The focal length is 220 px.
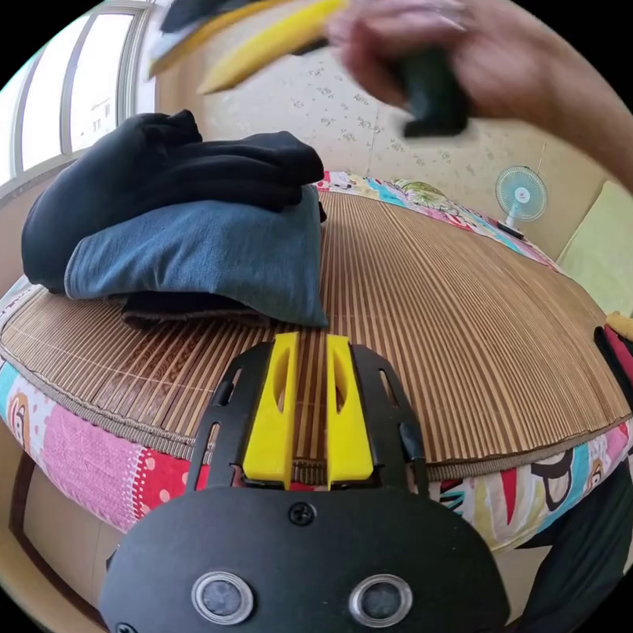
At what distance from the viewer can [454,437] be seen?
149 mm

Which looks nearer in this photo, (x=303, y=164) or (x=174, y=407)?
(x=174, y=407)

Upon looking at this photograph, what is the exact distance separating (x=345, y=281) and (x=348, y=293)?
0.031 meters

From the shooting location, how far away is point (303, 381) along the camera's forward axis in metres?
0.179

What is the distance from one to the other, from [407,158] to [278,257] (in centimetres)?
163.0

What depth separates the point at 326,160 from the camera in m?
1.326

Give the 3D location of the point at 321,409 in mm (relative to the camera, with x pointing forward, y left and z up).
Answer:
(160, -4, -70)

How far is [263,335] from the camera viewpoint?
0.217m

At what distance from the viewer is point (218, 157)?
20.3 centimetres

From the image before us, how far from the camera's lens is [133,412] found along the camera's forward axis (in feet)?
0.465

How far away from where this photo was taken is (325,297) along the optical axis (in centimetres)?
27.6

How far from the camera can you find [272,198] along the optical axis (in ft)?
0.756

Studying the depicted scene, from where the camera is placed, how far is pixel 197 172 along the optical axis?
0.644ft

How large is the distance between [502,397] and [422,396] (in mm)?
119

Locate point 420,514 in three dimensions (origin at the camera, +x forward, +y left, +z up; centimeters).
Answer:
(3.9, -2.8, -5.0)

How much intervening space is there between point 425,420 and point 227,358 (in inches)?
7.36

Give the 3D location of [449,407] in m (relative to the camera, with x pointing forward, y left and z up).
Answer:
(0.173, -0.125, -0.081)

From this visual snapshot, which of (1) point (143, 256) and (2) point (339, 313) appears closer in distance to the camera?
(1) point (143, 256)

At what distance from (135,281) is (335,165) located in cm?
158.2

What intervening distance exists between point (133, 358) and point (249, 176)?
23.1 cm
